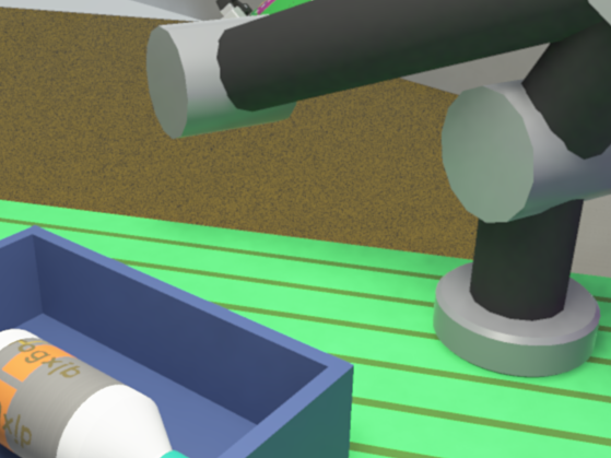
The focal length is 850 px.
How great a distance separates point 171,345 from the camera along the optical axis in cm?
59.7

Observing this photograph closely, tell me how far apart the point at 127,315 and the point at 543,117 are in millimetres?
320

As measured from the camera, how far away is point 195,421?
572 millimetres

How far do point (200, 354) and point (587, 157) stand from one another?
0.957 ft

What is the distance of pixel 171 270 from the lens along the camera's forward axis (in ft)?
2.490

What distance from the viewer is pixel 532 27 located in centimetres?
51.8

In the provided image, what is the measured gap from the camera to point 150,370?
2.040 ft

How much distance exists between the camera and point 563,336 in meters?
0.618

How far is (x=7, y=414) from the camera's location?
498 millimetres

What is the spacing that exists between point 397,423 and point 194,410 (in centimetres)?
13.9

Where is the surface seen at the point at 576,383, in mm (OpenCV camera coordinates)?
(198, 113, 626)

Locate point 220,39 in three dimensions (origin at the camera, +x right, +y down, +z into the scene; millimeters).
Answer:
(-70, -155, 696)

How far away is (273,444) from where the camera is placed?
1.503 feet

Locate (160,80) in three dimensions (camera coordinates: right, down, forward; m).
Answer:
(-0.125, -0.128, 0.731)

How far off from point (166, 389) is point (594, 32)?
0.366 meters

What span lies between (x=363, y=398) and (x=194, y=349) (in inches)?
4.91

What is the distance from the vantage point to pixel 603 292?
74.4 centimetres
